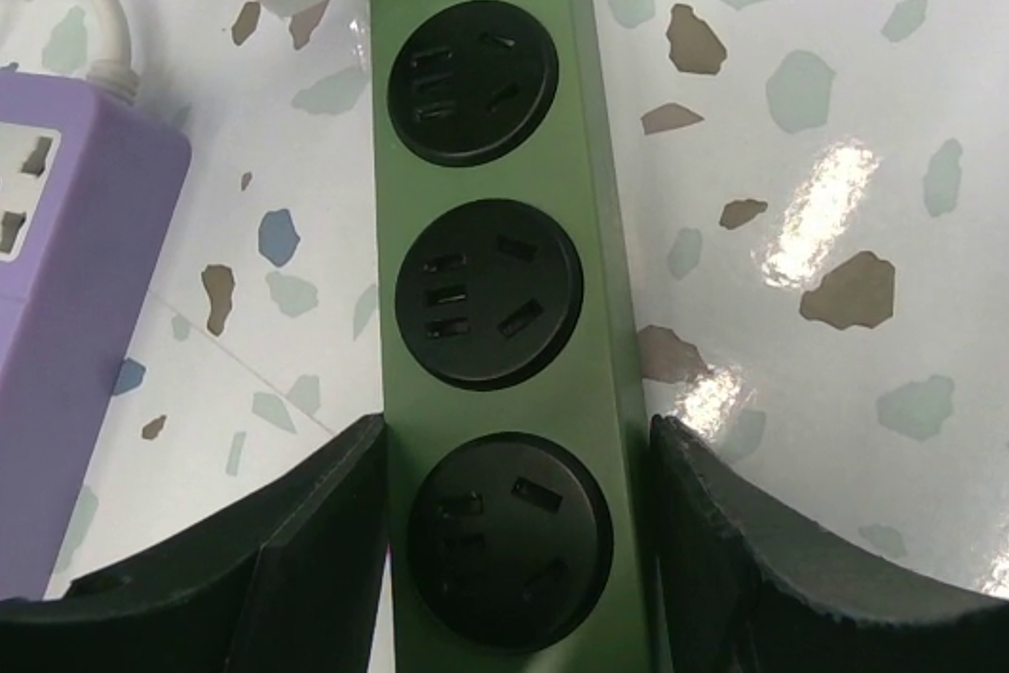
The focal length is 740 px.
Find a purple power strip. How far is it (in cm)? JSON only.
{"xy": [56, 303], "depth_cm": 17.5}
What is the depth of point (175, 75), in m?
0.21
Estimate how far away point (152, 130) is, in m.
0.19
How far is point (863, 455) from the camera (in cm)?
14.2
